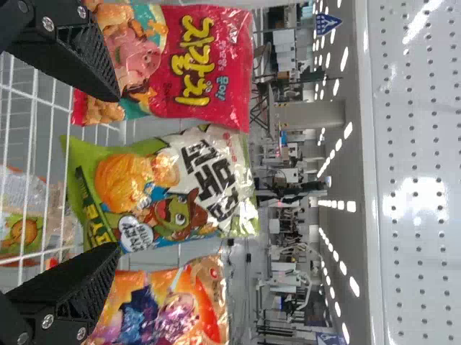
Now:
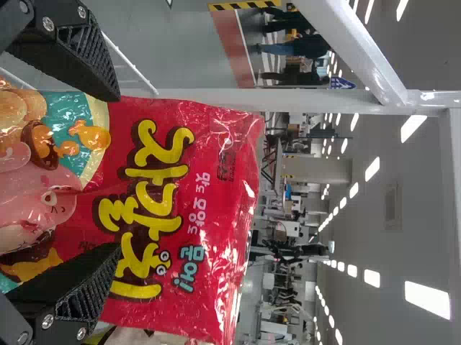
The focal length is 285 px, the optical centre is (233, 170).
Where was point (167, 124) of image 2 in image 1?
[198, 16]
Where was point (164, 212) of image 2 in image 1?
[205, 60]
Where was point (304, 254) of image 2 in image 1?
[303, 190]
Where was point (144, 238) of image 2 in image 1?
[196, 76]
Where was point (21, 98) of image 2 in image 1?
[122, 7]
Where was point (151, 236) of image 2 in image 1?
[200, 74]
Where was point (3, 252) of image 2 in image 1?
[130, 86]
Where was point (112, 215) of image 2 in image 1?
[178, 65]
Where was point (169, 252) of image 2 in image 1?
[210, 80]
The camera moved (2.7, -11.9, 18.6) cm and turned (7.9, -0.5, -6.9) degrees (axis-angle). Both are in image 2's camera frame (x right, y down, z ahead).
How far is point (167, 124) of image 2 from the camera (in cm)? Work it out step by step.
Same point in image 1: (198, 16)
Lens distortion: small
With the camera's turn undone = (198, 16) rotated by (-7.9, 0.5, 6.9) degrees = (218, 61)
Shift in y = 61 − 124 = -63 px
Pixels from centre = 61 − 170 = -109 px
Depth = (focal length × move down − pixels from centre × move ahead) ÷ shift = (285 × (-11.9) − (-109) × 18.6) ÷ (-63) = (-3391.5 − (-2027.4)) ÷ (-63) = -1364.1 ÷ (-63) = 21.7 cm
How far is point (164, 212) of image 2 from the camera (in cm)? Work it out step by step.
Same point in image 1: (205, 60)
Lens distortion: small
With the camera's turn undone = (205, 60) rotated by (-7.9, 0.5, 6.9) degrees = (219, 101)
Shift in y = 101 − 212 = -111 px
Pixels from centre = 101 − 170 = -69 px
Depth = (focal length × move down − pixels from centre × move ahead) ÷ shift = (285 × (-11.9) − (-69) × 18.6) ÷ (-111) = (-3391.5 − (-1283.4)) ÷ (-111) = -2108.1 ÷ (-111) = 19.0 cm
